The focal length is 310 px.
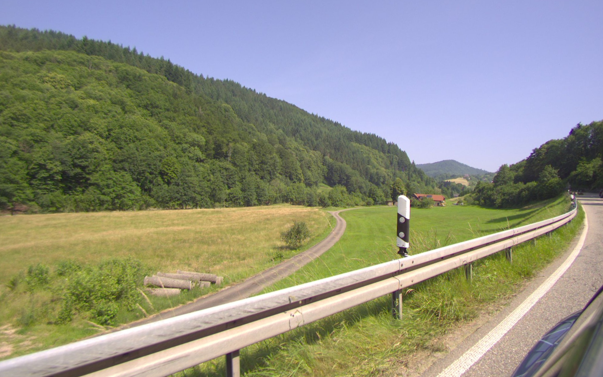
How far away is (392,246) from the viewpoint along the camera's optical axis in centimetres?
4983

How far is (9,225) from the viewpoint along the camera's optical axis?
61.3 metres

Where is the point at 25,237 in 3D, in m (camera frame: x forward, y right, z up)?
(52.10, -46.34, -7.92)

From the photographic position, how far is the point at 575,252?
7770 mm

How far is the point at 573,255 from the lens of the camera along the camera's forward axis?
7451 mm

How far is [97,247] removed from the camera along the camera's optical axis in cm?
4241

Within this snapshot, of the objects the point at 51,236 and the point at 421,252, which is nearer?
the point at 421,252

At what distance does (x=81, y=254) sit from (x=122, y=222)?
3902cm

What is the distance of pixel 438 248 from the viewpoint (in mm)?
40726

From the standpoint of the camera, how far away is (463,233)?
6040 cm

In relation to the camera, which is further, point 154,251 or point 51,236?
point 51,236

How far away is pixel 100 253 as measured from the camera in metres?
39.6

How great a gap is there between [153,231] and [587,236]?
5803 cm

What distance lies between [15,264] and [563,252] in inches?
1806

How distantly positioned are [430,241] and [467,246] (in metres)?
12.6

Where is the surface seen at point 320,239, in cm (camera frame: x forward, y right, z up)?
(6082, 370, -939)

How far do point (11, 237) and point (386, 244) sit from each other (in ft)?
202

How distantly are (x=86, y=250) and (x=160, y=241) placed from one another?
9.89m

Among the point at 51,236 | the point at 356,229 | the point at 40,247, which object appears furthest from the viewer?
the point at 356,229

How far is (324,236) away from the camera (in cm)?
6556

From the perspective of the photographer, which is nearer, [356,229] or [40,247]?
[40,247]

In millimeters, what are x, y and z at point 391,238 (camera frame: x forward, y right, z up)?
(61442, 17585, -9270)

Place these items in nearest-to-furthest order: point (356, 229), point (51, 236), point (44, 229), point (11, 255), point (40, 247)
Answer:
point (11, 255), point (40, 247), point (51, 236), point (44, 229), point (356, 229)
